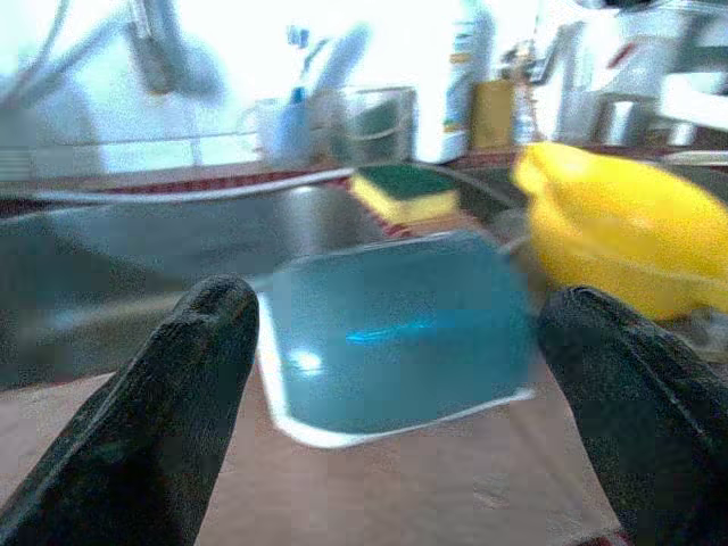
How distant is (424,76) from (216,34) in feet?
0.81

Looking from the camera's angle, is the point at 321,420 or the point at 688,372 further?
the point at 321,420

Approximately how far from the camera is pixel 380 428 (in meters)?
0.17

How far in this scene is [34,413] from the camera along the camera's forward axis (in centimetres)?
21.2

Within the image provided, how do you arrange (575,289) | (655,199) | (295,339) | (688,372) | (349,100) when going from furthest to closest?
(349,100) > (655,199) > (295,339) > (575,289) > (688,372)

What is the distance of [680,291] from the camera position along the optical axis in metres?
0.21

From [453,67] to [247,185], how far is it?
27.6 cm

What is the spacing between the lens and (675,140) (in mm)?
681

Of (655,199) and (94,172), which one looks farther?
(94,172)

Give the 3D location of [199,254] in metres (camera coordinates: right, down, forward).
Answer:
(-0.203, -0.019, 0.552)

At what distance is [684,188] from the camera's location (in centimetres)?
26.7

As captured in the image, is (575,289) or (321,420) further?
(321,420)

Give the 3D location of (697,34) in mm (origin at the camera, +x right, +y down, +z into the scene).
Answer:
(466, -332, 650)

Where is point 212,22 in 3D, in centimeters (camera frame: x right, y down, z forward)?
(-17.9, -28.3, 52.4)

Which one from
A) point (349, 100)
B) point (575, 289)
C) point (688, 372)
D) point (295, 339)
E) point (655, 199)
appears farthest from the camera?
point (349, 100)

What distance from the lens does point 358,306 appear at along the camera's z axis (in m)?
0.17

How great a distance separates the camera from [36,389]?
8.85 inches

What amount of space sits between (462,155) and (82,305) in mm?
506

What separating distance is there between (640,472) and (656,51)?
77.8 cm

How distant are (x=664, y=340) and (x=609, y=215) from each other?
228 millimetres

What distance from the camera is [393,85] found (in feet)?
1.97

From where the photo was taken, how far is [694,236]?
9.94 inches

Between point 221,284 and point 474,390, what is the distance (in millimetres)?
113
